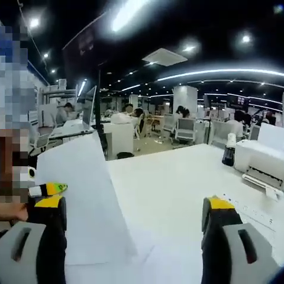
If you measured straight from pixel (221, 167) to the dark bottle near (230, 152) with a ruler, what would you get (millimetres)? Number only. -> 101
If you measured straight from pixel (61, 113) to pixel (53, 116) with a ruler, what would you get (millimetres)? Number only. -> 648
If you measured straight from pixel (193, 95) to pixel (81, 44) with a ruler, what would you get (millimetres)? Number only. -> 5333
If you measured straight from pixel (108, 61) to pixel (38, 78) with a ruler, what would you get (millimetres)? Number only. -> 3935
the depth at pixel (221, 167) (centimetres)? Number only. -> 55.7
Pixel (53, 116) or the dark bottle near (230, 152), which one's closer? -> dark bottle near (230, 152)
